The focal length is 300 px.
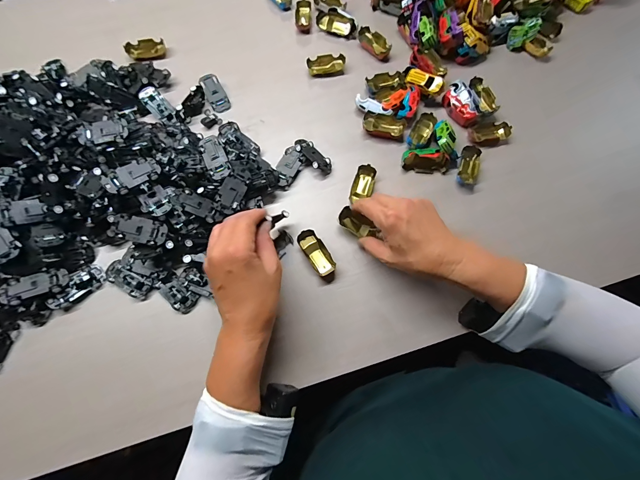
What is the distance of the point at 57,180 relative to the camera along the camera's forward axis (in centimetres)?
37.1

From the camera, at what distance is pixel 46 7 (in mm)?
551

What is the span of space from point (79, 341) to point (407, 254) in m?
0.463

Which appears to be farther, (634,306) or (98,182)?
(98,182)

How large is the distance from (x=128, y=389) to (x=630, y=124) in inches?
38.10

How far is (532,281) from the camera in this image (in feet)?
1.039

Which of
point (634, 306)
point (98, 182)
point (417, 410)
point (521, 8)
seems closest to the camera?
point (417, 410)

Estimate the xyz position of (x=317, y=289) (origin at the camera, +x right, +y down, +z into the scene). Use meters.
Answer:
(-0.002, 0.064, 0.398)

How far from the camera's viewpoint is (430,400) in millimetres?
248

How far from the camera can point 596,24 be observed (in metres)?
0.549

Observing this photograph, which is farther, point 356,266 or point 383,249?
point 356,266

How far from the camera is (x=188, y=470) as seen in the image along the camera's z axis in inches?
11.00

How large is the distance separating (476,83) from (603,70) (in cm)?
25.1

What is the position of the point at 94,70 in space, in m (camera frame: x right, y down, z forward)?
(-0.361, -0.272, 0.484)

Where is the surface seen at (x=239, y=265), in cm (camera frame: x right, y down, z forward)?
(-7.6, 2.4, 29.0)

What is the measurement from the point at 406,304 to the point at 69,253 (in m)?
0.443

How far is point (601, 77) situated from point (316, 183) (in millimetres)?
549

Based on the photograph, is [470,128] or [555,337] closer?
[555,337]

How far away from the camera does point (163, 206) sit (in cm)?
38.2

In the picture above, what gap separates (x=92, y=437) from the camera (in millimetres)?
465

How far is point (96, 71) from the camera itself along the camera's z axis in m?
0.481

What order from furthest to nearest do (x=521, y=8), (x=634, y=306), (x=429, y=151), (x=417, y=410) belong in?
(x=521, y=8)
(x=429, y=151)
(x=634, y=306)
(x=417, y=410)

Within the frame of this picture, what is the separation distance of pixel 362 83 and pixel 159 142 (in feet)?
1.071
